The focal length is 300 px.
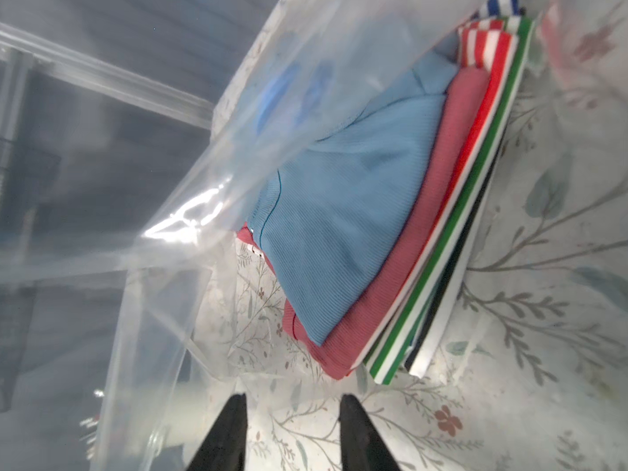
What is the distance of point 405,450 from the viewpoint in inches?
7.25

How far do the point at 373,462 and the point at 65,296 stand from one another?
67.9 centimetres

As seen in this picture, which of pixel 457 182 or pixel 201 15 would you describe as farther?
pixel 201 15

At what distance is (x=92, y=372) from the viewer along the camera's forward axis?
0.55 m

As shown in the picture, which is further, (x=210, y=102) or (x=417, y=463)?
(x=210, y=102)

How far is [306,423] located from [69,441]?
55.0cm

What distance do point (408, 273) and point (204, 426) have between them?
47.5 centimetres

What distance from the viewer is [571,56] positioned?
0.481 feet

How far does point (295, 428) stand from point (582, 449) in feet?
0.71

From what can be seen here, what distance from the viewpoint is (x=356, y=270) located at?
0.578 ft

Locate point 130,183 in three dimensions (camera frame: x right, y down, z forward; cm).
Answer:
(-39.9, -10.5, 62.0)

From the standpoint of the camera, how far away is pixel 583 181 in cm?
13.6

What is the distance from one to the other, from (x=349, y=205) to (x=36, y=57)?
2.413 feet

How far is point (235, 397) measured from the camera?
0.09 metres

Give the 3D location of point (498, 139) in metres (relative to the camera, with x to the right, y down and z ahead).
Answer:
(0.087, -0.042, 0.149)

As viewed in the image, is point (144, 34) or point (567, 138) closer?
point (567, 138)

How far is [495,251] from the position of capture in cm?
16.0

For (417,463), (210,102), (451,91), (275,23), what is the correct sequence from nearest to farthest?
(451,91)
(417,463)
(275,23)
(210,102)

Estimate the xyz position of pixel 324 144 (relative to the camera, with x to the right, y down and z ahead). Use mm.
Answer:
(6, -59, 210)

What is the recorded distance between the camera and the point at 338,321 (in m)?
0.18

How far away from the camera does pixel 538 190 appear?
14.9cm

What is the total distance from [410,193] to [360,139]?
0.148ft

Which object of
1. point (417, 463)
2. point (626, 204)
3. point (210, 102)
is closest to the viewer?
point (626, 204)
